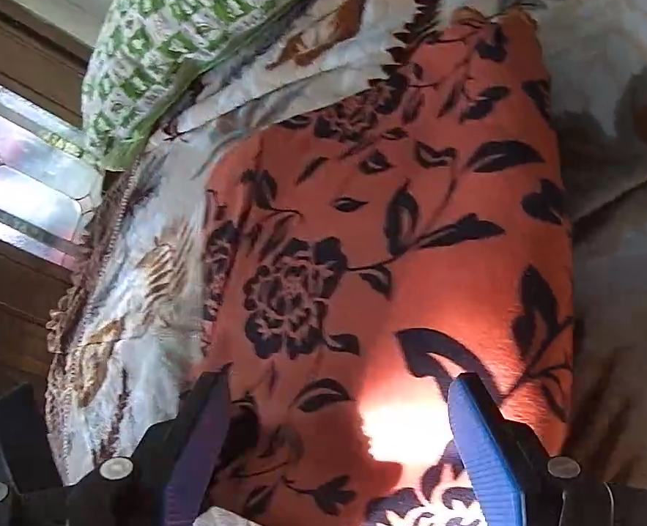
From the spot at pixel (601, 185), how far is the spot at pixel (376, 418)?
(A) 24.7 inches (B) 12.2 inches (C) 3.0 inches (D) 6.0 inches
(D)
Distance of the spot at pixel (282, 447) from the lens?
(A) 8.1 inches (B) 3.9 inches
(A)
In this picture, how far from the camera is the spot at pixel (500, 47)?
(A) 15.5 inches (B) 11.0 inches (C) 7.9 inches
(C)
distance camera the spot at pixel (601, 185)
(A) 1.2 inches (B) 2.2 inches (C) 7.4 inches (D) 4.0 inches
(C)
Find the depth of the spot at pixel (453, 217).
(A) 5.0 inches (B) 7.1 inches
(B)
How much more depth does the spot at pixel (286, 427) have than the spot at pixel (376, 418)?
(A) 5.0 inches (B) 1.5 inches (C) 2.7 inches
(B)
